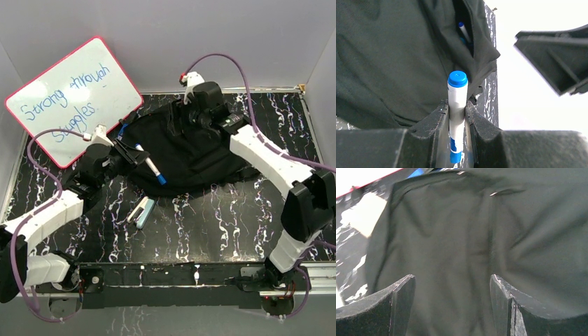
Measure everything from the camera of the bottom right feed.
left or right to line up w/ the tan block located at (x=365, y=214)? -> Left
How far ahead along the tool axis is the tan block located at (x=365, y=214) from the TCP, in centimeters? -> Around 24.5 centimeters
